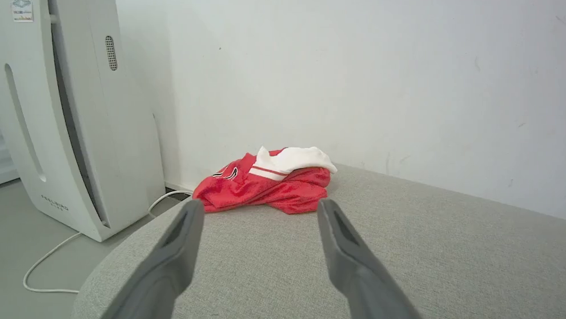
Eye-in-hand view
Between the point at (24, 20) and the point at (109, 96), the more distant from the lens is the point at (109, 96).
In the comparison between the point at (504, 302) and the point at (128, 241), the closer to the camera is the point at (504, 302).
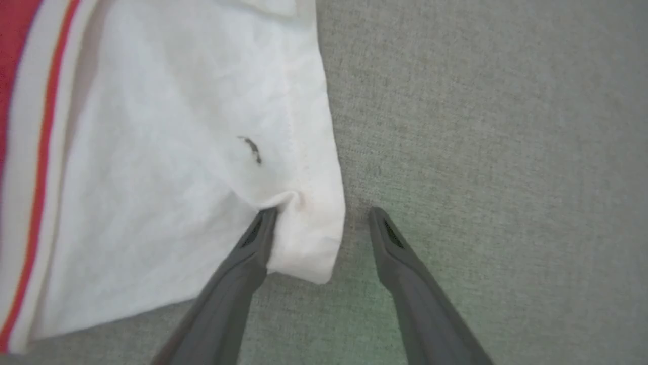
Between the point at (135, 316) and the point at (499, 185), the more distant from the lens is the point at (499, 185).
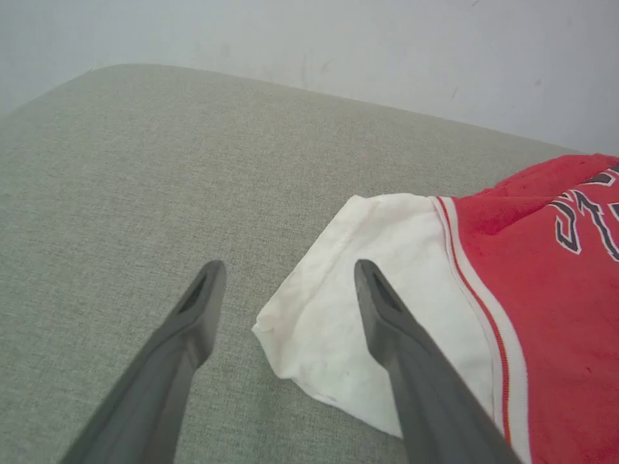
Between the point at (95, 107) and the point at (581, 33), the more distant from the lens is the point at (581, 33).
